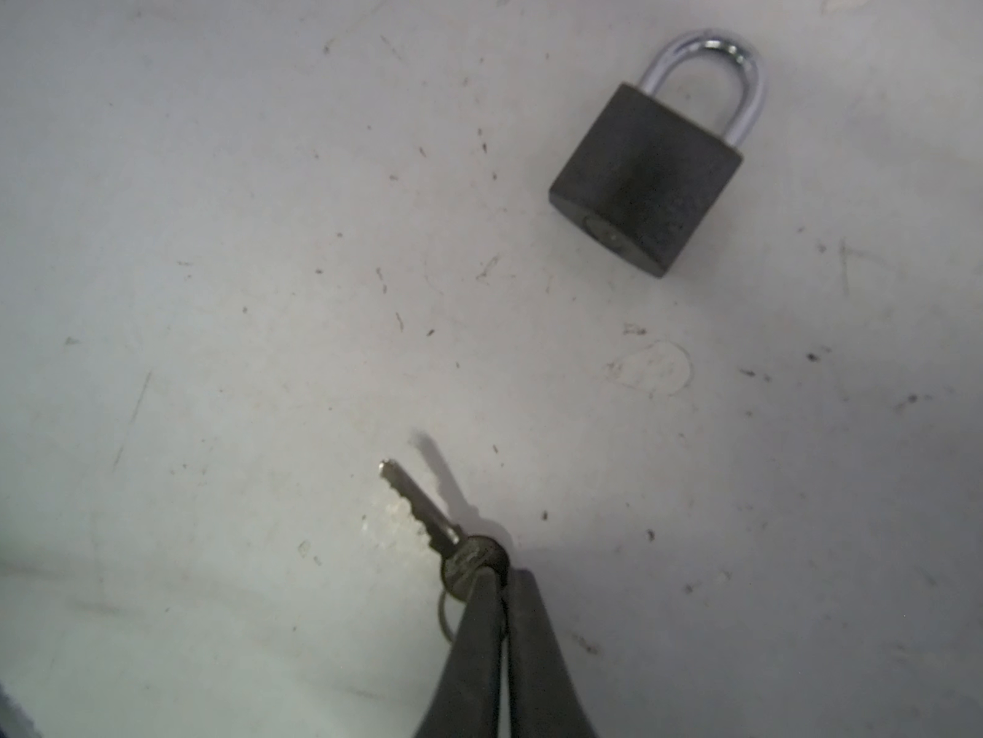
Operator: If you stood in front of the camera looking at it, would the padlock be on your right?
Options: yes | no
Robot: no
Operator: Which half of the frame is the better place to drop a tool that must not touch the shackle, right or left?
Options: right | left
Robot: left
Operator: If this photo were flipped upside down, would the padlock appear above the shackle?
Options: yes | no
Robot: yes
